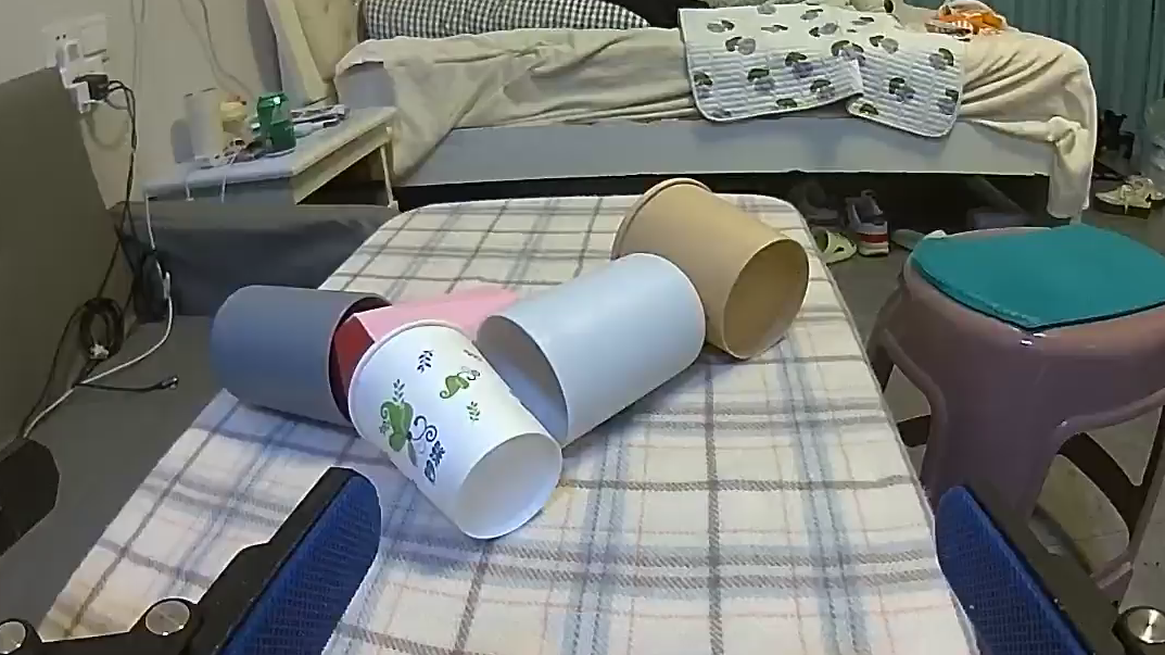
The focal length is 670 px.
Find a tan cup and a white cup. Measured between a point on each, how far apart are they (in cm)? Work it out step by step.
Tan cup: pixel (743, 266), depth ≈ 34.4 cm
White cup: pixel (422, 394), depth ≈ 25.5 cm
Difference in the image plane ≈ 14.8 cm
Depth difference = 34.4 - 25.5 = 8.9 cm
Straight-line distance = √(difference in the image plane² + depth difference²) = √(14.8² + 8.9²) = 17.3 cm
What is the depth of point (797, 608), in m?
0.22
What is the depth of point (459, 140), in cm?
153.1
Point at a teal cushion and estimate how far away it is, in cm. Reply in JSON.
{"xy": [1055, 276], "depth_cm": 55.2}
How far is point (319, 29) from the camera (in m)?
1.48
